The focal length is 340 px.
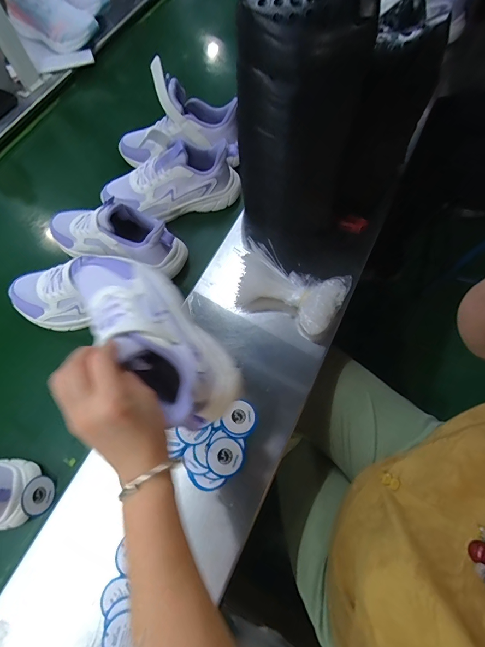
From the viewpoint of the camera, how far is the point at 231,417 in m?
0.460

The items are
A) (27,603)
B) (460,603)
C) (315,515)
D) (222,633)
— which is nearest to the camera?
(460,603)

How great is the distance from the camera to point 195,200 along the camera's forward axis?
606mm

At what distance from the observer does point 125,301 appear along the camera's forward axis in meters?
0.365

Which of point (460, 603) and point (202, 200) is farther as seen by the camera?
point (202, 200)

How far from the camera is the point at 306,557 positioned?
20.33 inches

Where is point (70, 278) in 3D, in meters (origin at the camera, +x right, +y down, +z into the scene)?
(-0.242, -0.062, 0.472)

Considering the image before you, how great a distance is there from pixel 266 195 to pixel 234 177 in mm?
94

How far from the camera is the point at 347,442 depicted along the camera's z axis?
21.75 inches

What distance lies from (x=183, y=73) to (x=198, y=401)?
2.910 feet

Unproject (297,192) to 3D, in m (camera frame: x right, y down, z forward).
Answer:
(0.087, -0.205, 0.527)

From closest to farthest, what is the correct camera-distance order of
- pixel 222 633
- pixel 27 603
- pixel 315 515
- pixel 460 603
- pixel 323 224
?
pixel 460 603, pixel 222 633, pixel 27 603, pixel 315 515, pixel 323 224

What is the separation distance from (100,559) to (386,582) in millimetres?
338

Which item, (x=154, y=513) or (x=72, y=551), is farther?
(x=72, y=551)

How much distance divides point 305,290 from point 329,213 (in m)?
0.148

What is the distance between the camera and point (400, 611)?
9.19 inches

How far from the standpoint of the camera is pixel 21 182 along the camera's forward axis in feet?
2.230

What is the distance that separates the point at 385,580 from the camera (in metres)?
0.256

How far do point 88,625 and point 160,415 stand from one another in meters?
0.295

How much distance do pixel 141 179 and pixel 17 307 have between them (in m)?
0.295

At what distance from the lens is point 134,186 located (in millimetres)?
588

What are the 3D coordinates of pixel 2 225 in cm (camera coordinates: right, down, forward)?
(-45.7, -18.7, 64.1)

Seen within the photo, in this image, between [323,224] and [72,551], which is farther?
[323,224]
